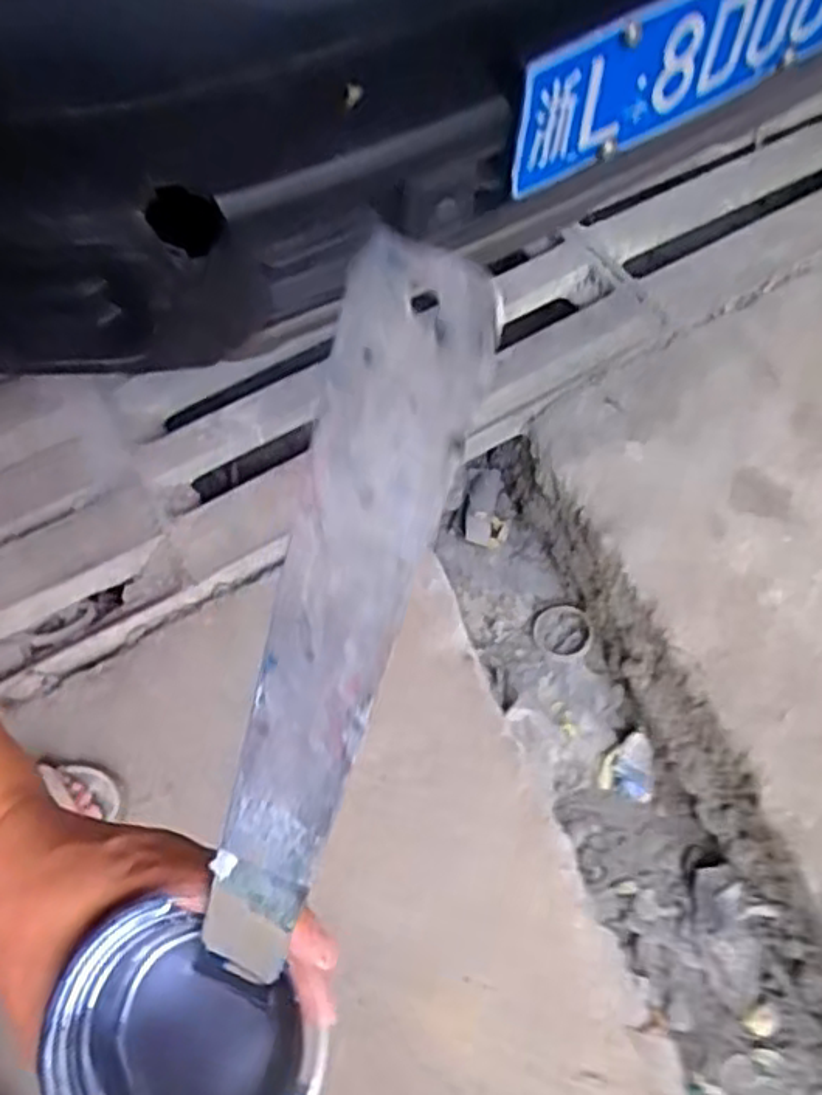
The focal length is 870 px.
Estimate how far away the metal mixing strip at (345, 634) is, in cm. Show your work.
Opposite edges: (441, 247), (264, 982)
True span ≈ 19.7 cm
Span in pixels = √((441 − 264)² + (982 − 247)²) = 756 px
Distance from the camera = focal length × true span / span in pixels = 870 × 19.7 / 756 = 22.7 cm
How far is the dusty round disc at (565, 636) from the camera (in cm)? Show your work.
Opposite edges: (531, 632), (592, 632)
True span ≈ 8.8 cm
Span in pixels = 592 − 531 = 61 px
Distance from the camera = focal length × true span / span in pixels = 870 × 8.8 / 61 = 125.5 cm
